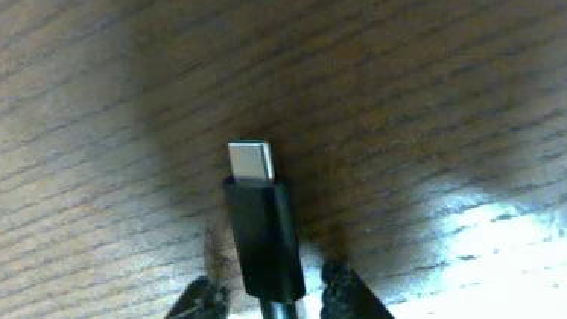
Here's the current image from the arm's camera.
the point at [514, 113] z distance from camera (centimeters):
8
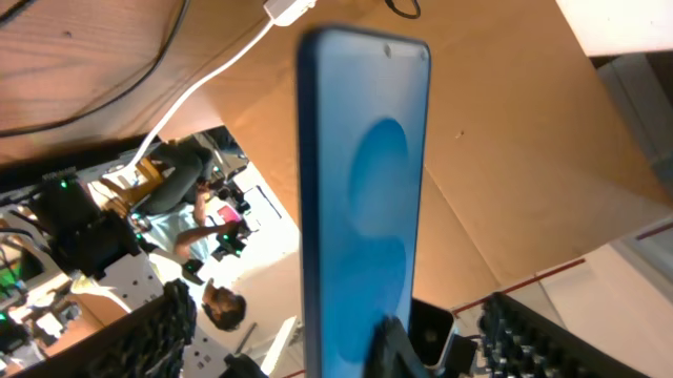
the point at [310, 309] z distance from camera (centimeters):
11
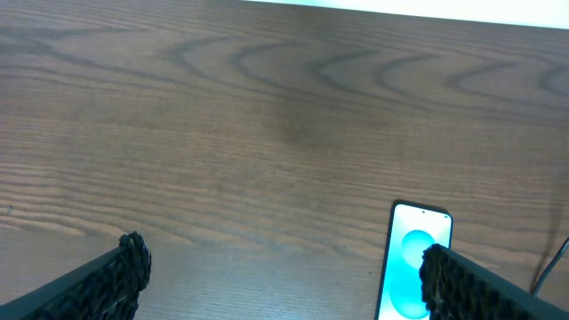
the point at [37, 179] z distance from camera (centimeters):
36
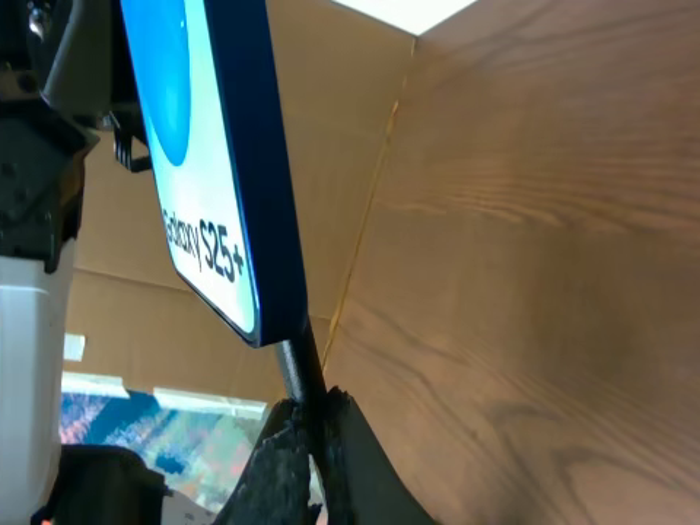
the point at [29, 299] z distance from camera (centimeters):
24
